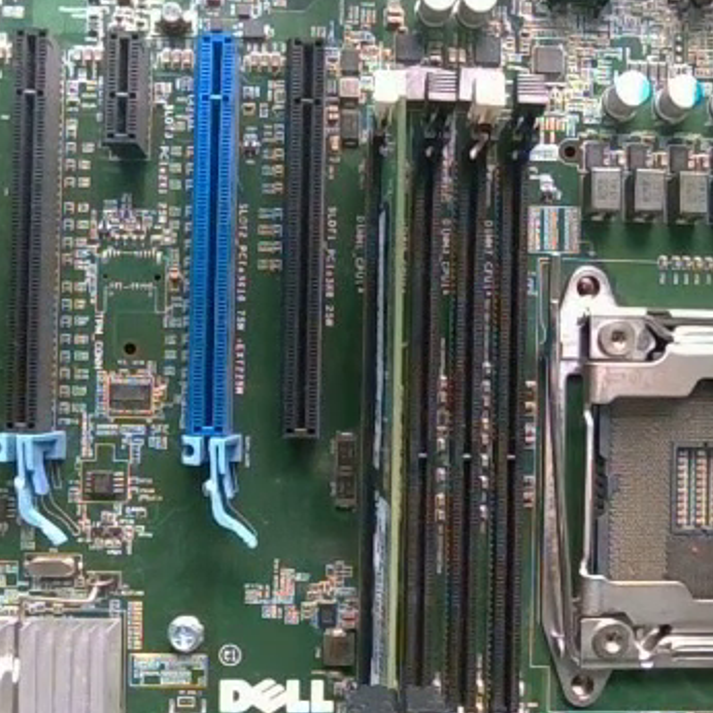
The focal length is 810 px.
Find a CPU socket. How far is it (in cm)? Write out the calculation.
Pixel: (709, 477)
Edge pixels: (705, 312), (705, 666)
Span in pixels = 666 - 312 = 354 px
Actual span ≈ 8.4 cm
Depth = focal length * actual span / span in pixels = 810 * 8.4 / 354 = 19.2 cm
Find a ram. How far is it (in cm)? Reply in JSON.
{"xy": [396, 415], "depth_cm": 18.7}
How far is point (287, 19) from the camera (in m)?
0.192
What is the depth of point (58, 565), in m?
0.186
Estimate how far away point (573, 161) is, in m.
0.195
